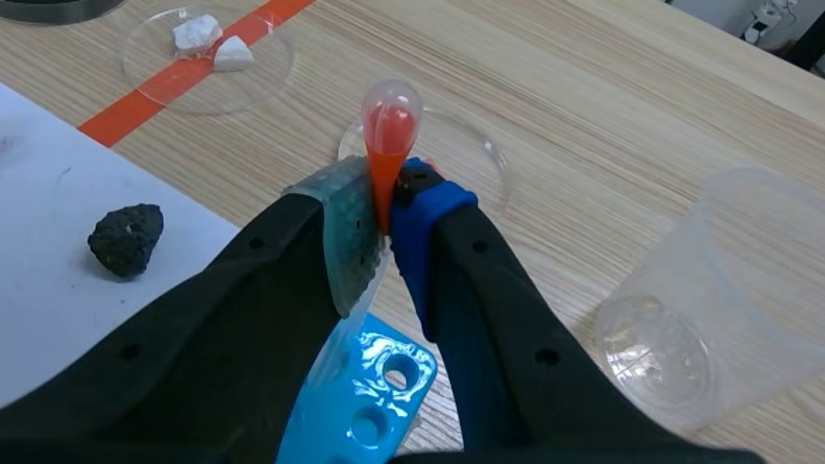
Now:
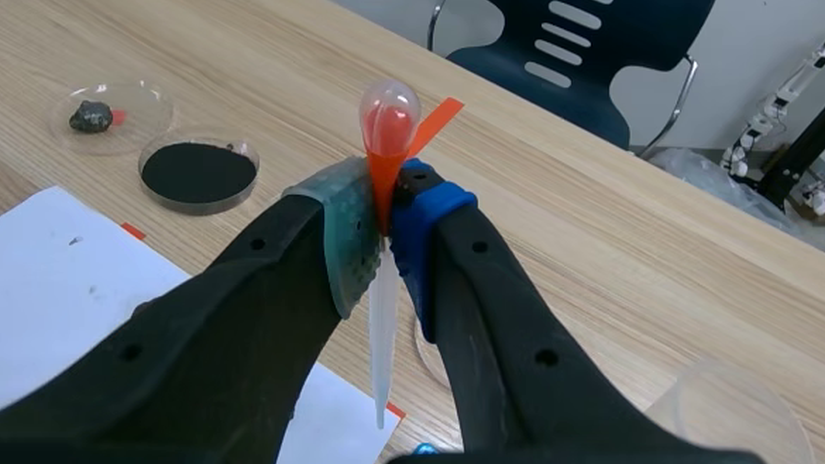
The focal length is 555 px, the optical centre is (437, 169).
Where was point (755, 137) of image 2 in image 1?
[761, 31]
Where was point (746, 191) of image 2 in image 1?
hidden
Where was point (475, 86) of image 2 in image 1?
out of view
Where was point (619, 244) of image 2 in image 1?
[615, 79]
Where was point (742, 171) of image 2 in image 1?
hidden
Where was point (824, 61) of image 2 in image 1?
out of view
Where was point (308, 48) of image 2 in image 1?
out of view
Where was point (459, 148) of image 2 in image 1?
out of view
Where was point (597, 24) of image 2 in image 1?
out of view
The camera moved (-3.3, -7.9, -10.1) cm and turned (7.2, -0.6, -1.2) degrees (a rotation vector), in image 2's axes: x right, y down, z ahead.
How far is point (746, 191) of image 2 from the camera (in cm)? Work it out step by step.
In image 1: hidden, so can't triangulate
Depth ≈ 165.2 cm
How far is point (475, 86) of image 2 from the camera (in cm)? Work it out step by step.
In image 1: out of view, so can't triangulate
Depth ≈ 62.0 cm
